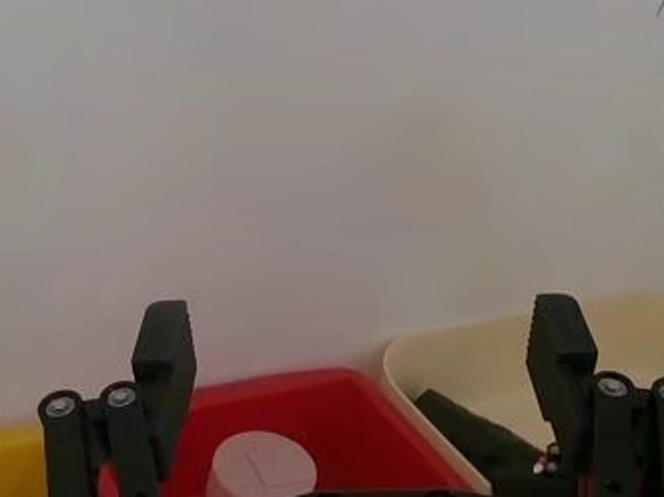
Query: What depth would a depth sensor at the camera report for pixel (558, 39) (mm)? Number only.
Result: 469
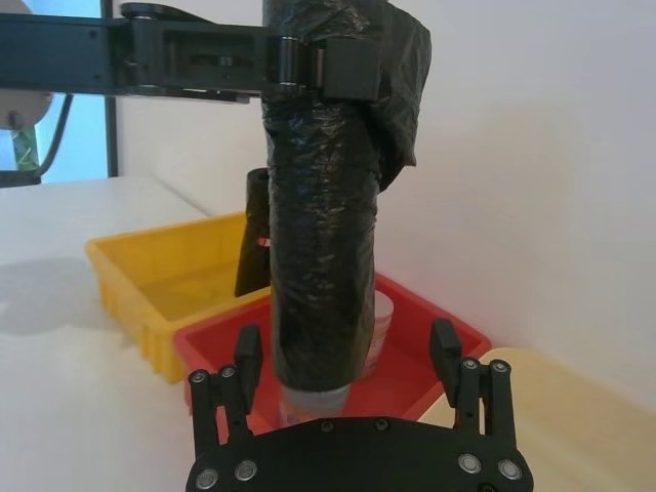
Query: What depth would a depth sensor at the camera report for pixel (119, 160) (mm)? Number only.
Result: 883
